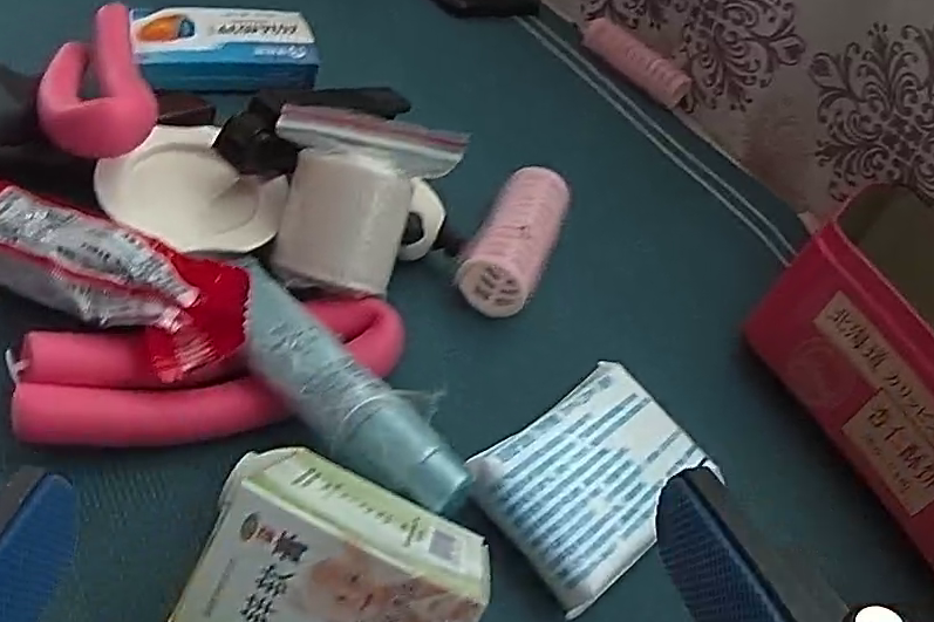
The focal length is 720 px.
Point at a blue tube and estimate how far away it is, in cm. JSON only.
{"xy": [341, 380], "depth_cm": 18.6}
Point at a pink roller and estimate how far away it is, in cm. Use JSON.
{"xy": [511, 241], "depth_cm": 25.1}
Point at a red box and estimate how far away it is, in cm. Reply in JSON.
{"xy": [927, 415], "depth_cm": 19.8}
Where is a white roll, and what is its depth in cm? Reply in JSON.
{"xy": [341, 220], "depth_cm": 22.0}
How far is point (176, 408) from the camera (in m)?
0.185
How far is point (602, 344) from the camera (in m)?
0.259
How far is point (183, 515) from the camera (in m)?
0.180
